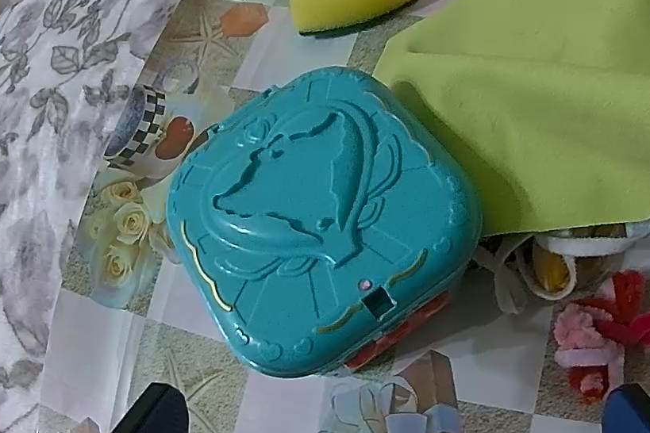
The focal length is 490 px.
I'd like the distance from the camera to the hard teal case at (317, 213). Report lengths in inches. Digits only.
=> 5.0
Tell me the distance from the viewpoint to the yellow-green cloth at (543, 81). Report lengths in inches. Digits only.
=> 5.1
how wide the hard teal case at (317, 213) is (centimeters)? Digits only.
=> 7.8
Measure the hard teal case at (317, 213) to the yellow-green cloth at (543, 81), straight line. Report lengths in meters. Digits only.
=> 0.073
